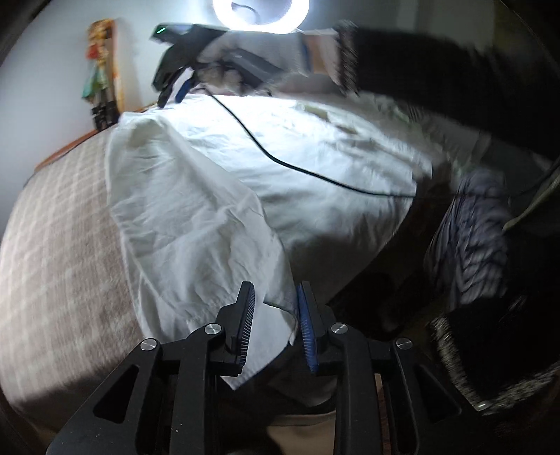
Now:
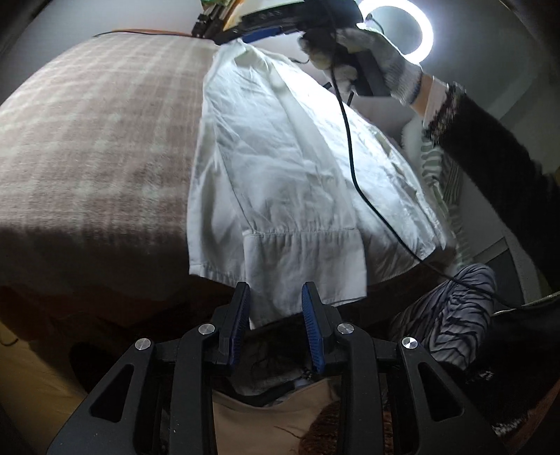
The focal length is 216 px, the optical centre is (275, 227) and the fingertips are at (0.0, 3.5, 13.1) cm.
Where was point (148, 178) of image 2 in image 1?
[110, 315]
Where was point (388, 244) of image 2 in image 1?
[351, 228]
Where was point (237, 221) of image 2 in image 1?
[177, 316]
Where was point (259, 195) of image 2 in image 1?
[182, 284]
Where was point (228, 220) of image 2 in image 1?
[171, 319]
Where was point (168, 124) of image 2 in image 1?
[103, 256]
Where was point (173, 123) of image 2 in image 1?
[105, 252]
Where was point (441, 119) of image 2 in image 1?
[345, 66]
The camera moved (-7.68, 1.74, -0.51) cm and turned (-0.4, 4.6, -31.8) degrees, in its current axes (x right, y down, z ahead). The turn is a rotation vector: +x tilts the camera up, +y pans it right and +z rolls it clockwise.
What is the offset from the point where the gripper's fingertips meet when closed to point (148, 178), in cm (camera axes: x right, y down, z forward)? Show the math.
In image 1: (110, 315)
Lens distortion: too large to triangulate
Depth: about 11.5 cm
Right of the camera: about -7.8 cm
Down from the camera: about -3.0 cm
From the fingertips = (right, down, depth) - fingertips = (-7.8, -3.0, 11.5) - (0.0, 3.5, 13.1) = (-7.8, -6.5, -1.6) cm
Would the fingertips close on that exact spot? no
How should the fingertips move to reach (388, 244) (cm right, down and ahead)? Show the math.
In image 1: (351, 228)
Lens distortion: too large to triangulate
Depth: about 21.6 cm
Right of the camera: about 12.6 cm
Down from the camera: about 1.9 cm
From the fingertips = (right, down, depth) - fingertips = (12.6, 1.9, 21.6) - (0.0, 3.5, 13.1) = (12.6, -1.6, 8.5) cm
Would the fingertips close on that exact spot? no
